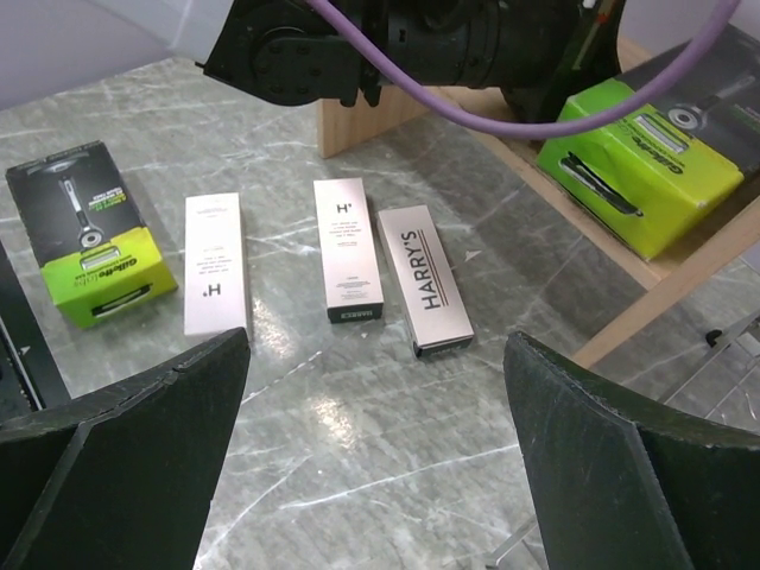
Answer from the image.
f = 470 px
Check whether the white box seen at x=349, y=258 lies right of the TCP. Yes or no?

No

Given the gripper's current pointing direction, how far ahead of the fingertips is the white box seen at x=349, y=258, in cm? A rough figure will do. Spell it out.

Twenty-five centimetres

